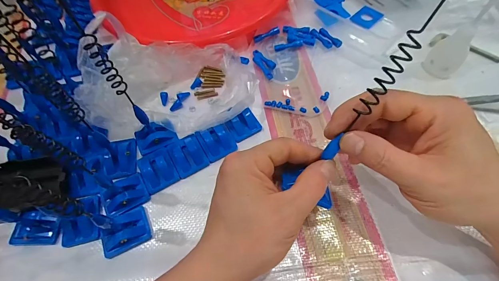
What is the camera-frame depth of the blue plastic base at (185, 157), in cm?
29.3
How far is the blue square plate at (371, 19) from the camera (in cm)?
38.3
